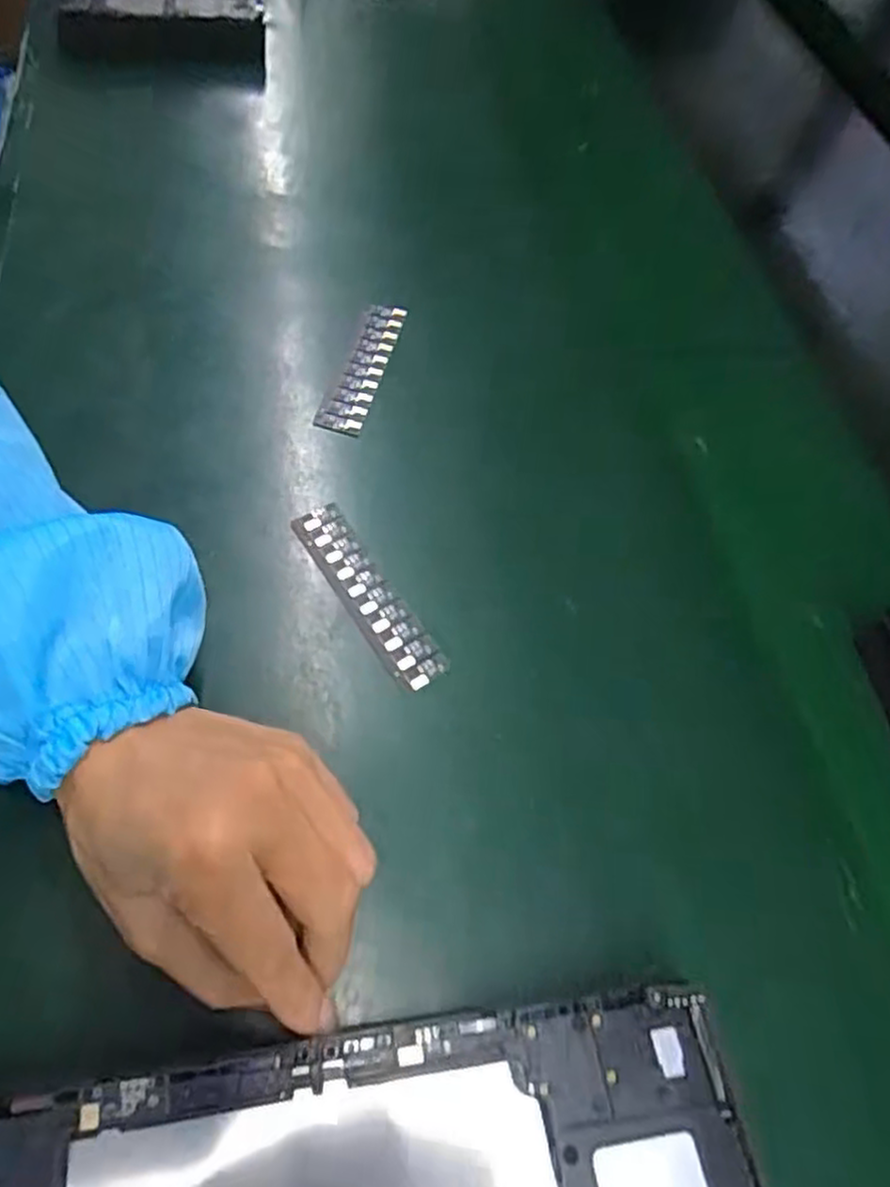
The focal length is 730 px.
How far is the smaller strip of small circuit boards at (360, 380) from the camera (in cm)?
40.0
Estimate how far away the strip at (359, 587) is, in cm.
32.9
